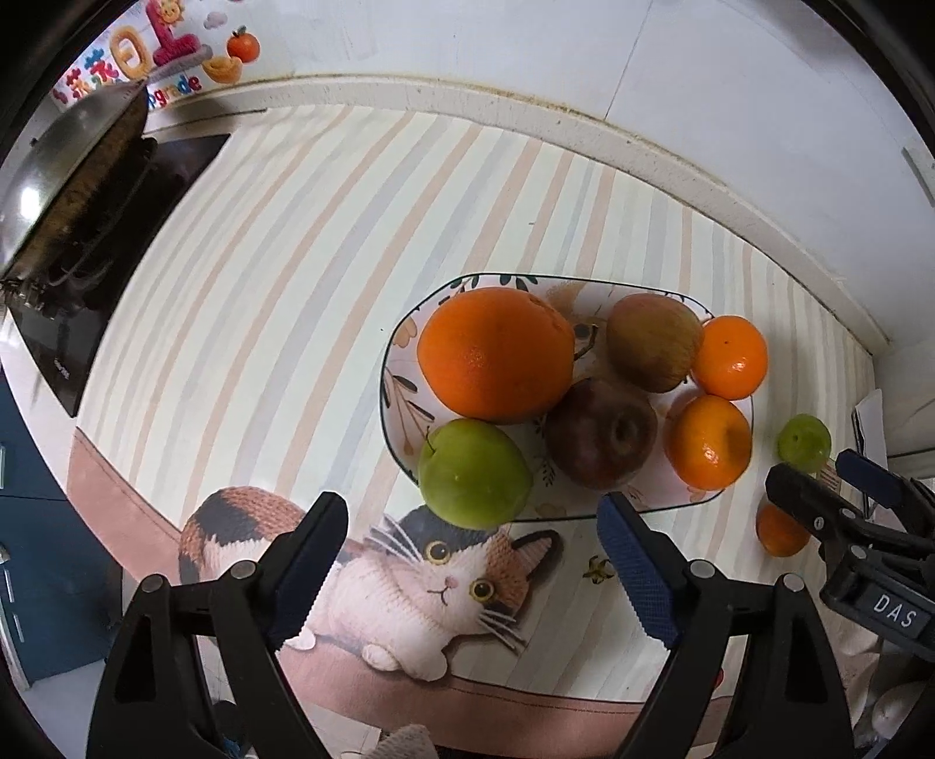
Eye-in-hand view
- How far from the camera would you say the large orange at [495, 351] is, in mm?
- 161 mm
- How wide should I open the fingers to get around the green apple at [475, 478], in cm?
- 5.2 cm
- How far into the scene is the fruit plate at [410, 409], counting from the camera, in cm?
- 21.7 cm
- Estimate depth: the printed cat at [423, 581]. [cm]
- 21.0 cm
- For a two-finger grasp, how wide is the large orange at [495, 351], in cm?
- 7.9 cm
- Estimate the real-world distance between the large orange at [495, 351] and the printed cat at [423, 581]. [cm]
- 15.5 cm
